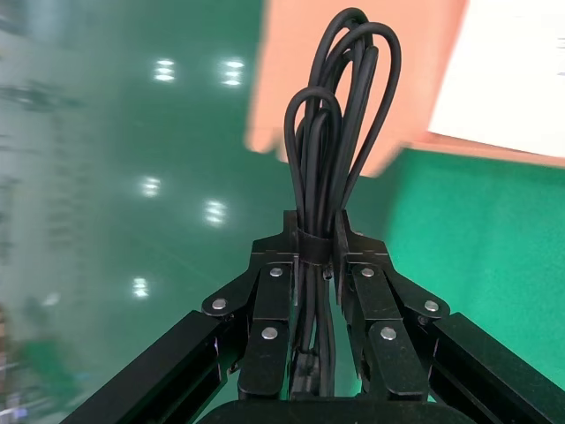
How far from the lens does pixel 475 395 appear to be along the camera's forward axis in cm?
9.0

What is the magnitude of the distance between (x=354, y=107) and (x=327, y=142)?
0.055 feet

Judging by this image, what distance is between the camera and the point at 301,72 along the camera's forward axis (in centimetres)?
42.8

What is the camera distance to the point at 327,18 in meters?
0.404

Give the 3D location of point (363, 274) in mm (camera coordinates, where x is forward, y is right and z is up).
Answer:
(120, 25, -20)

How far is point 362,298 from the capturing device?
0.108 metres

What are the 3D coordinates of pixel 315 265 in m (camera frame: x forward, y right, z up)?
(0.155, 0.013, -0.022)

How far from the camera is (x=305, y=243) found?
15.3 centimetres

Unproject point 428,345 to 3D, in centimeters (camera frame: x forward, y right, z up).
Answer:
(10.3, 4.0, -3.7)

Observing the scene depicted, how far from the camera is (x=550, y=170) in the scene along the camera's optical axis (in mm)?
326

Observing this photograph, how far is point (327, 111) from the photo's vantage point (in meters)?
0.144

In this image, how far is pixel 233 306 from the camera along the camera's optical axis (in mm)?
108

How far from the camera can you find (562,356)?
33.1 centimetres

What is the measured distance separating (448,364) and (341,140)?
85 millimetres
